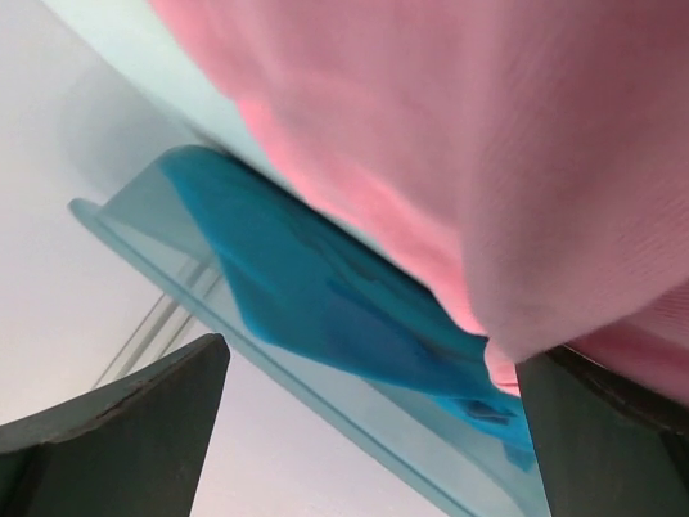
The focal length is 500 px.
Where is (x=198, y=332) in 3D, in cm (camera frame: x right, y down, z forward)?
(-14.9, 7.6, 52.1)

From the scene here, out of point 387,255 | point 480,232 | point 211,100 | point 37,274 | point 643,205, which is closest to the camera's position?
point 643,205

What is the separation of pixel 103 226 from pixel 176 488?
8.59 inches

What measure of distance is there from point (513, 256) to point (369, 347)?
0.538ft

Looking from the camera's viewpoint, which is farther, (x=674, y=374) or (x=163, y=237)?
(x=163, y=237)

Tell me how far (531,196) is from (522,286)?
25mm

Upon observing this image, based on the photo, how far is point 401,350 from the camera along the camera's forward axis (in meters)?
0.248

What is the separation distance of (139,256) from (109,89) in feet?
0.423

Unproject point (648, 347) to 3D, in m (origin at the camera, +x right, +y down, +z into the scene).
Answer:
(0.057, 0.017, 0.089)

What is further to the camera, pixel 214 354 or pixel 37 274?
pixel 37 274

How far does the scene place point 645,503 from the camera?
0.074m

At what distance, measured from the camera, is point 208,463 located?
19.10 inches

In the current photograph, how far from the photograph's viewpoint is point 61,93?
0.311 meters

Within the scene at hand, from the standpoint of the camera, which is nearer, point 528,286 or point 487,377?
point 528,286

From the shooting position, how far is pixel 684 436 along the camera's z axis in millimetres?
66

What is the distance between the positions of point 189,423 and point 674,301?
10.4 centimetres

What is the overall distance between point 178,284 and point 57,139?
0.140 m

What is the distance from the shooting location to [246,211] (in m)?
0.287

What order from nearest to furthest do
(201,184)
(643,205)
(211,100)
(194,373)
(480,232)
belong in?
(643,205)
(480,232)
(194,373)
(211,100)
(201,184)

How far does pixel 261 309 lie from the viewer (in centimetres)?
26.5

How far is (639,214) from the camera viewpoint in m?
0.070

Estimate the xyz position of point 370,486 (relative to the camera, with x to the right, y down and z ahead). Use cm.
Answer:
(2.4, 21.0, 45.1)

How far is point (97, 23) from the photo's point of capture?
0.248 metres
